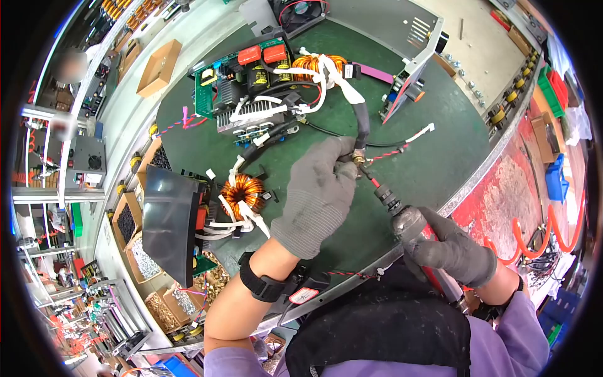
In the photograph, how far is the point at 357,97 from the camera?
179mm

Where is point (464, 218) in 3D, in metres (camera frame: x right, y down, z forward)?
(0.294, 0.049, 0.269)

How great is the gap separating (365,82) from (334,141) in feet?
0.58

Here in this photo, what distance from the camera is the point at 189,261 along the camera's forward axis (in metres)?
0.20

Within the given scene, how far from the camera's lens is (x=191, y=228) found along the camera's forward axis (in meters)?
0.20

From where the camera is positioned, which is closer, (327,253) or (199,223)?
(199,223)

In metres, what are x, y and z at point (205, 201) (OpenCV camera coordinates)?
(-0.157, 0.014, 0.271)

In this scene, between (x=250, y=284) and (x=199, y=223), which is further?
(x=199, y=223)

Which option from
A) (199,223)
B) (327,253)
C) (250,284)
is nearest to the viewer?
(250,284)

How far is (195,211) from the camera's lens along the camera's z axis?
204mm

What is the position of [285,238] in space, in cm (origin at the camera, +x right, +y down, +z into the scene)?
(-2.0, 4.1, 16.9)

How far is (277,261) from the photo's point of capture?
175 millimetres

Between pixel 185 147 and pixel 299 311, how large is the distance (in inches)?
16.05

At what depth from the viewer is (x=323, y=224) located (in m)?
0.17

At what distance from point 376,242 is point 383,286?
9.0 centimetres

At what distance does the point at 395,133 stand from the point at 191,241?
0.34 meters

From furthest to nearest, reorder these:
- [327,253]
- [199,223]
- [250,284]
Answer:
[327,253] → [199,223] → [250,284]

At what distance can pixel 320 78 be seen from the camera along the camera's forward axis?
0.653 ft

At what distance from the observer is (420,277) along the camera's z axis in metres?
0.20

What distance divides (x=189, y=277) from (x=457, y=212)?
17.38 inches

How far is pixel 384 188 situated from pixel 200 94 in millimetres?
274

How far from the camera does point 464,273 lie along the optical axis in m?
0.14
